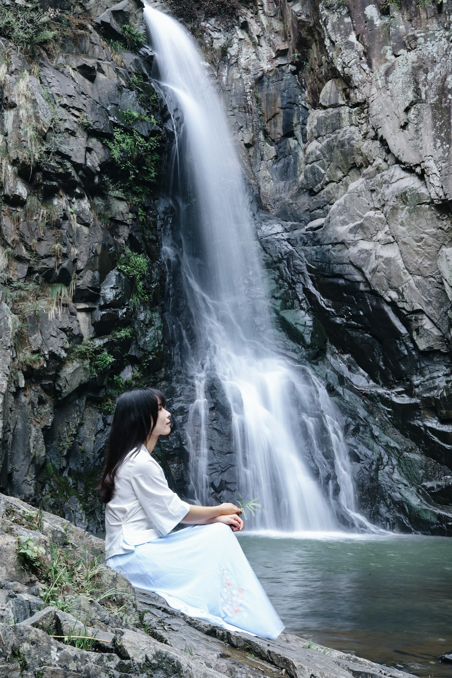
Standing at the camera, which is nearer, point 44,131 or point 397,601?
point 397,601

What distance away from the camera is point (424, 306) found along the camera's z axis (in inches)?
443

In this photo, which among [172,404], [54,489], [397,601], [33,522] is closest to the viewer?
[33,522]

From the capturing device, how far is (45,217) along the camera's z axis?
1004cm

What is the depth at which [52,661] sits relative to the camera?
168 centimetres

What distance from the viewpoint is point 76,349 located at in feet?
32.3

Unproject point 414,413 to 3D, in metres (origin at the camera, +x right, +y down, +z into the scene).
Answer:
(3.74, 1.48, 10.97)

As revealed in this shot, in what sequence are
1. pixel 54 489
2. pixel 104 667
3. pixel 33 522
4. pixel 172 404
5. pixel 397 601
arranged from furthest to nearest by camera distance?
pixel 172 404, pixel 54 489, pixel 397 601, pixel 33 522, pixel 104 667

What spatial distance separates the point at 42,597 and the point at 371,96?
41.5 ft

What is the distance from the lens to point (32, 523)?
2734mm

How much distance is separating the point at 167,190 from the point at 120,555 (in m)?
12.3

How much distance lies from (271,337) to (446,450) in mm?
4564

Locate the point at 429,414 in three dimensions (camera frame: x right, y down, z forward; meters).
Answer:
(3.98, 1.47, 10.84)

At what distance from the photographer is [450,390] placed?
10.7 meters

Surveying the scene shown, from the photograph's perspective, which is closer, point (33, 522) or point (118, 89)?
point (33, 522)

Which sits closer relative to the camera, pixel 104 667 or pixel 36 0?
pixel 104 667

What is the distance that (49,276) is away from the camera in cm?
981

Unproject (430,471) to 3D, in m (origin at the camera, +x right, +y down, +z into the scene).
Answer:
(3.85, 2.49, 10.38)

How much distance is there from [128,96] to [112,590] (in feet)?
40.0

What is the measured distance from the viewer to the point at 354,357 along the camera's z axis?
12211mm

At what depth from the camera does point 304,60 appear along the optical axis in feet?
50.4

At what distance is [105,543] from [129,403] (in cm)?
80

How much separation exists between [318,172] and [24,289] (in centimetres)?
784
